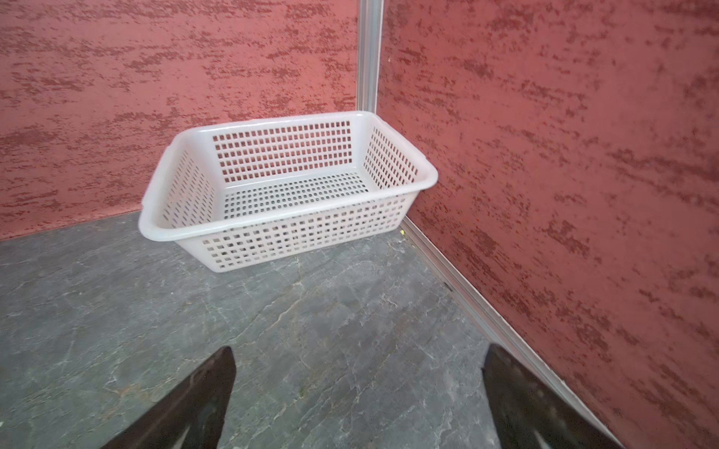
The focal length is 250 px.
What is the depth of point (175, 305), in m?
0.303
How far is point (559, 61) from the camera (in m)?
0.227
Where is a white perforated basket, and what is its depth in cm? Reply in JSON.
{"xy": [272, 225], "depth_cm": 28.9}
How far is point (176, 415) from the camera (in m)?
0.067
